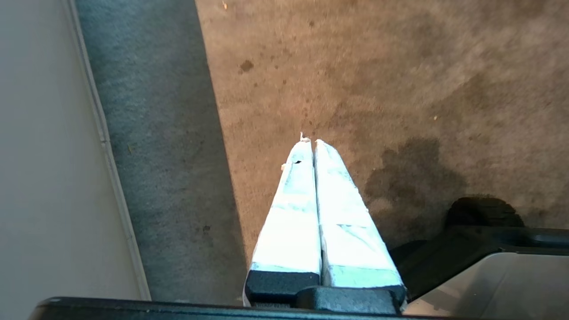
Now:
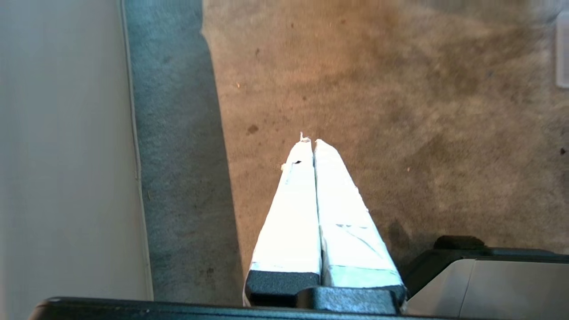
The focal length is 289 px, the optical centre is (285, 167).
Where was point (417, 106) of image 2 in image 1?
[458, 35]
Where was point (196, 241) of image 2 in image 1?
[188, 198]
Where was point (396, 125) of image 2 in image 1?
[427, 61]
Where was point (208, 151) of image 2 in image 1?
[193, 95]
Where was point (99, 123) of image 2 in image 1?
[23, 82]
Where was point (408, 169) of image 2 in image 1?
[435, 117]
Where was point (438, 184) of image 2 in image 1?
[468, 135]
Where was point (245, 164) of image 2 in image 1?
[238, 111]
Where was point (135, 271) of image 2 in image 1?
[114, 253]
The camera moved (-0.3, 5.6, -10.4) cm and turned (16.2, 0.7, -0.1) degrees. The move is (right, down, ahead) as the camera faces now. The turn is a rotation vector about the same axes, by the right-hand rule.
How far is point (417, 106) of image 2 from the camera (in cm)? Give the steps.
In image 1: (458, 35)
Lens distortion: small
Corrected for the turn = (458, 35) rotated by (-16.2, -0.7, 0.1) degrees = (440, 125)
Parallax in x = 440 - 417 = 23 px
Pixels from centre = 440 - 285 = 155 px
Depth = (focal length × move right - pixels from centre × move ahead) / parallax = (289 × (-0.3) - 155 × (-10.4)) / 23 = (-86.7 - (-1612)) / 23 = 1525.3 / 23 = 66.3 cm
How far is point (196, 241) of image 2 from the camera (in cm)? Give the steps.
In image 1: (188, 198)
Lens distortion: small
Corrected for the turn = (188, 198) rotated by (-16.2, -0.7, 0.1) degrees = (176, 286)
Parallax in y = 286 - 241 = 45 px
Pixels from centre = 286 - 167 = 119 px
Depth = (focal length × move down - pixels from centre × move ahead) / parallax = (289 × 5.6 - 119 × (-10.4)) / 45 = (1618.4 - (-1237.6)) / 45 = 2856 / 45 = 63.5 cm
